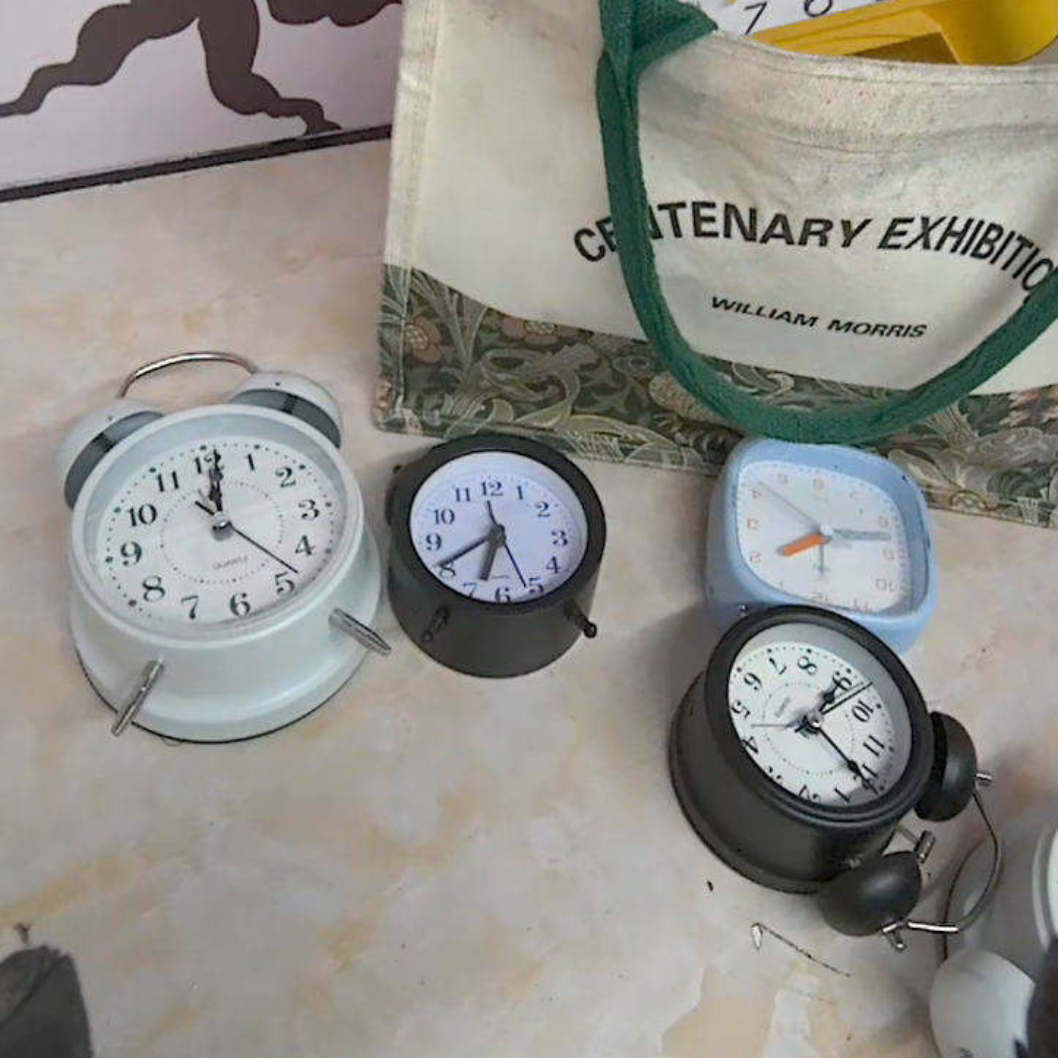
If the photo were rotated 180 degrees, which side of the white alarm clock near x=220, y=533 would the black clock near x=492, y=514 be on, right or left?
Answer: left
An arrow in the image starts at the black clock near x=492, y=514 and ends at the white alarm clock near x=220, y=533. Ignoring vertical movement, which way does it point, right or left?
Answer: left
